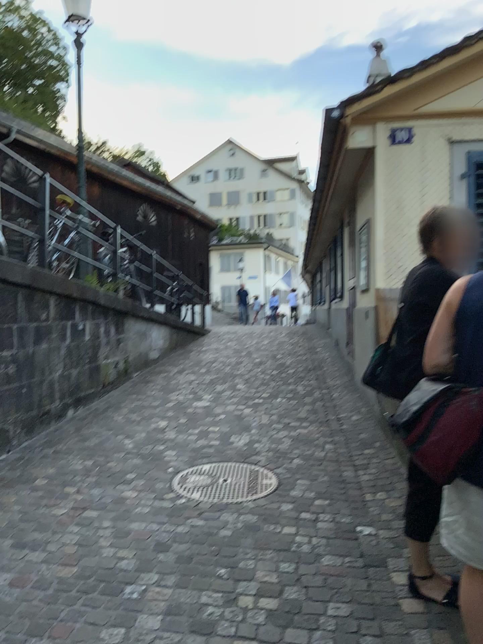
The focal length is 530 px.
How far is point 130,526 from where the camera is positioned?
3002mm

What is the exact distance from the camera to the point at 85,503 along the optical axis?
3309 mm

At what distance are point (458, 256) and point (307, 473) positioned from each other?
2186mm

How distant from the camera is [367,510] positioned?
3.23 m

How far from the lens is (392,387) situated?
2373mm

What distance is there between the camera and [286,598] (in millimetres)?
2320

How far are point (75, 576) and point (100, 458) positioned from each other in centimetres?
171

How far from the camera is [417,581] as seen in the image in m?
2.33

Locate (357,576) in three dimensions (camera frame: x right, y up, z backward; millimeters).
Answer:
(546, -1221, -2500)

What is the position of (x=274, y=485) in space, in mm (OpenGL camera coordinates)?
(229, -1154, -3617)

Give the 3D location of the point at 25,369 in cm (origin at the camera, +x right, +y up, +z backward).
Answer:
(-186, -47, -461)

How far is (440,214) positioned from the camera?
223cm

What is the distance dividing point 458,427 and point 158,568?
1670 mm

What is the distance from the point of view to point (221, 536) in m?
2.89

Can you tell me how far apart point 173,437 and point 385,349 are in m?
2.80

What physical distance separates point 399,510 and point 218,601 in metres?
1.40

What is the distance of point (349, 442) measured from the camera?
4.55 metres
